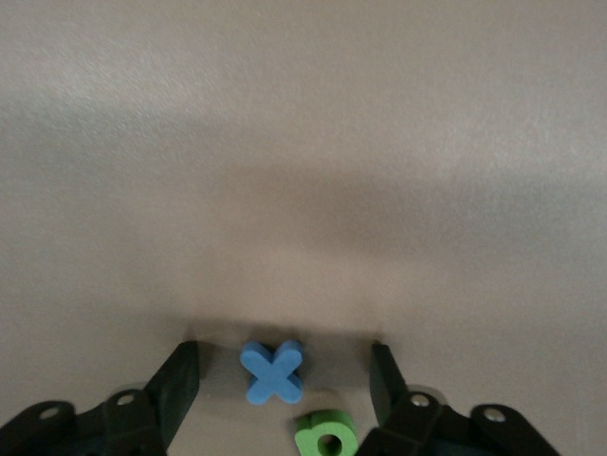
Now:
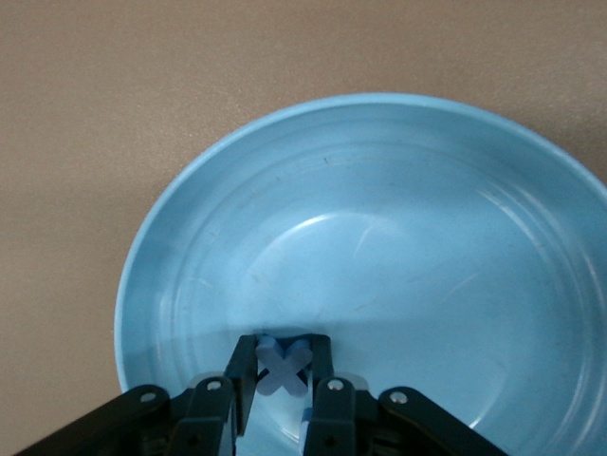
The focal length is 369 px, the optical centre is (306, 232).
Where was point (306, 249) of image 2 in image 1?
out of view
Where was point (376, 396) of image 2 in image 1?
on the gripper
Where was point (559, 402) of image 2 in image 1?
out of view
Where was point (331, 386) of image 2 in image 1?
on the gripper
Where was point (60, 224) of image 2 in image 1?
out of view
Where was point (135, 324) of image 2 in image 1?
out of view
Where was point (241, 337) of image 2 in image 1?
on the gripper
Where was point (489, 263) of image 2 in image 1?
out of view
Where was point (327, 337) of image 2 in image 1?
on the gripper
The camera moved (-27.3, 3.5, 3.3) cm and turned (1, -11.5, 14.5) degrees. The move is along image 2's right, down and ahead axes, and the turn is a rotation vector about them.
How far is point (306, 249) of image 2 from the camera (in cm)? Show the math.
In image 1: out of view, so can't triangulate
Depth by eye ≈ 15.1 cm
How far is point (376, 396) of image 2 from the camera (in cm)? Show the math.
In image 1: it moves with the camera, so can't triangulate
Depth by eye ≈ 16.0 cm
